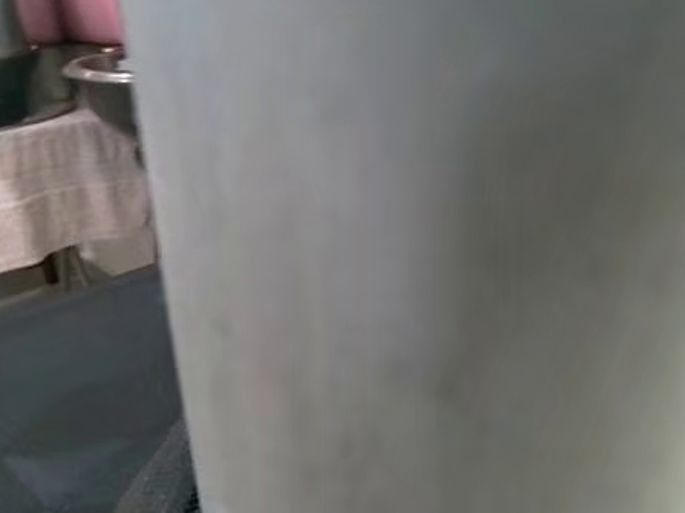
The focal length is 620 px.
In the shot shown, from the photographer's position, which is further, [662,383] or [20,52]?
[20,52]

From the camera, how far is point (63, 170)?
87.1 cm

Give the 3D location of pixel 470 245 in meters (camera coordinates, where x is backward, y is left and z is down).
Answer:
(-0.044, -0.009, -0.001)

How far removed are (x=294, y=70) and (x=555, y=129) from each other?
1.7 cm

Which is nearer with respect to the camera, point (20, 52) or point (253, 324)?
point (253, 324)

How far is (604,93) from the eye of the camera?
41 mm

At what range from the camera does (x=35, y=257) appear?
2.883ft

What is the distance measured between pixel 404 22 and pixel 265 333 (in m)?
0.025

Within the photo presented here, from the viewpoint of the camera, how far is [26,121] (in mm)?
858

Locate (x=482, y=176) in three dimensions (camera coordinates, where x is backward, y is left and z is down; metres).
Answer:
(-0.042, -0.009, -0.005)

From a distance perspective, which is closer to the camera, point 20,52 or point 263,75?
point 263,75

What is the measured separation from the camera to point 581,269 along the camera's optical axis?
0.045 m

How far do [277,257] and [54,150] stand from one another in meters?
0.909

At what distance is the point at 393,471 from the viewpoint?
5.1 cm

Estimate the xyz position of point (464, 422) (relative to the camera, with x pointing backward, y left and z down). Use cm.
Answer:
(-4.9, -1.0, 1.3)

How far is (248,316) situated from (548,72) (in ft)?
0.090

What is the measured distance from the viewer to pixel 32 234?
2.845 feet

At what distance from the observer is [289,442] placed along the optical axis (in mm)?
52

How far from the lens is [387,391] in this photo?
0.049 metres

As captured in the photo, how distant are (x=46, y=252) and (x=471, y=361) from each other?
3.101 feet
